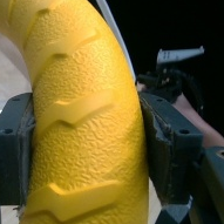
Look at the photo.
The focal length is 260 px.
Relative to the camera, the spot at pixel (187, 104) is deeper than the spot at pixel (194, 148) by 48.4 centimeters.
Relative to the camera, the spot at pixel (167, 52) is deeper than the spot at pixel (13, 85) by 14.6 centimeters.
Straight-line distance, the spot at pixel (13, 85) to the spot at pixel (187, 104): 35.7 centimeters.
